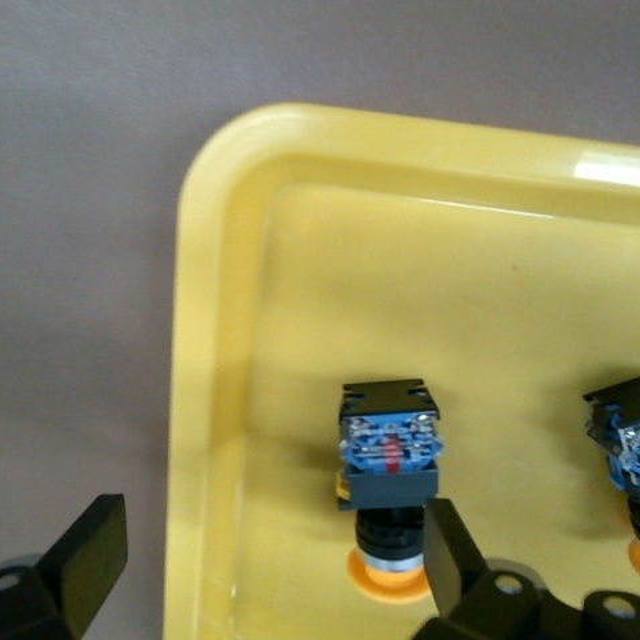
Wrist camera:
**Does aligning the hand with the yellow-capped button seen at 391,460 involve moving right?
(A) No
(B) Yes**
(B) Yes

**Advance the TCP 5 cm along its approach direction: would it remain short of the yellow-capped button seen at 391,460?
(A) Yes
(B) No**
(B) No

